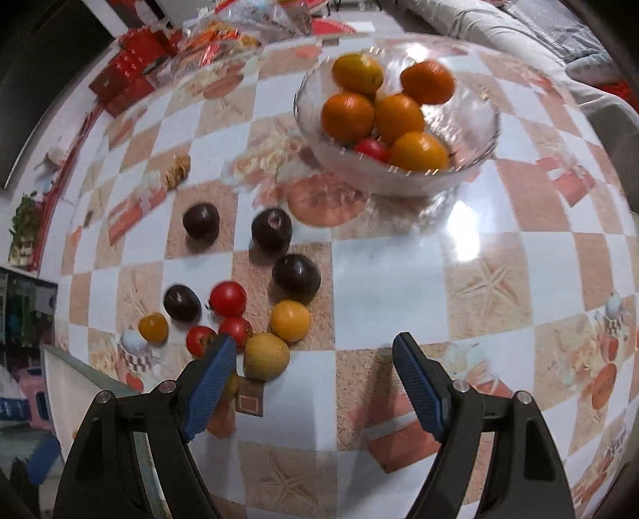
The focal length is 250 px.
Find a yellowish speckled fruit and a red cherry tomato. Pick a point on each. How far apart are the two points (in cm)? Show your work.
Yellowish speckled fruit: pixel (267, 355), depth ≈ 11.7 cm
Red cherry tomato: pixel (227, 300), depth ≈ 13.4 cm
Gap in the image plane ≈ 3.7 cm
Depth gap = 13.4 - 11.7 = 1.7 cm
Straight-line distance = √(gap in the image plane² + depth gap²) = √(3.7² + 1.7²) = 4.1 cm
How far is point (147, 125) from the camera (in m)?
0.228
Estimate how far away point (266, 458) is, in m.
0.123
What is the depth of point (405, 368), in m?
0.097
